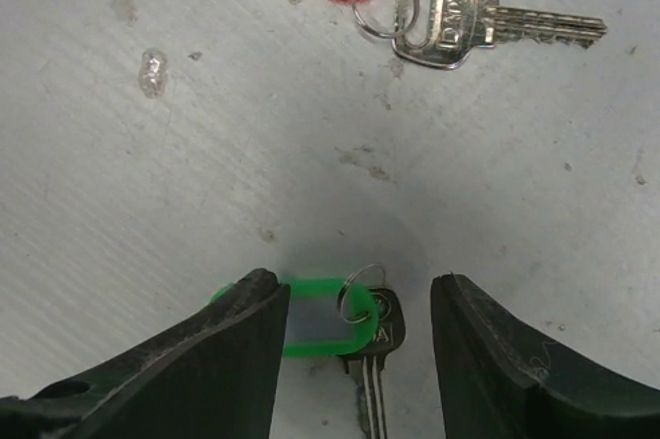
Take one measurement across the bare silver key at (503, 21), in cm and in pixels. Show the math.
True span ≈ 5.3 cm
Edge pixels: (397, 10), (605, 33)
Apparent span = √((605 − 397)² + (33 − 10)²) = 209 px
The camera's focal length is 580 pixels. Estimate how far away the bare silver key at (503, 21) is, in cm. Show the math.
Depth = focal length × true span / apparent span = 580 × 5.3 / 209 = 14.7 cm
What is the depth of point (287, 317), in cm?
16.3
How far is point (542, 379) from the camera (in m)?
0.077
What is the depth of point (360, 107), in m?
0.152
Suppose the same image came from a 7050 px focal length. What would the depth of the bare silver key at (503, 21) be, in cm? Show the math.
Depth = focal length × true span / apparent span = 7050 × 5.3 / 209 = 178.8 cm
